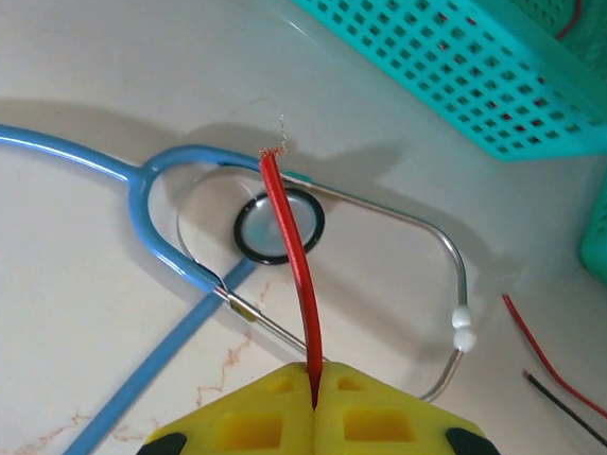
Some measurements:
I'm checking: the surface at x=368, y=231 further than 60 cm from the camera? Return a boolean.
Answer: False
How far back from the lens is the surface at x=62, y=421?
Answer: Close to 17.7 cm.
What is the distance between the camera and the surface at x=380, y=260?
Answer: About 23.7 cm from the camera.
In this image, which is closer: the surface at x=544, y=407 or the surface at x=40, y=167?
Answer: the surface at x=40, y=167
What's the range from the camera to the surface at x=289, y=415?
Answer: Roughly 6.9 cm from the viewpoint.
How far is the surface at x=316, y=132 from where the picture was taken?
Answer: About 24.2 cm from the camera.
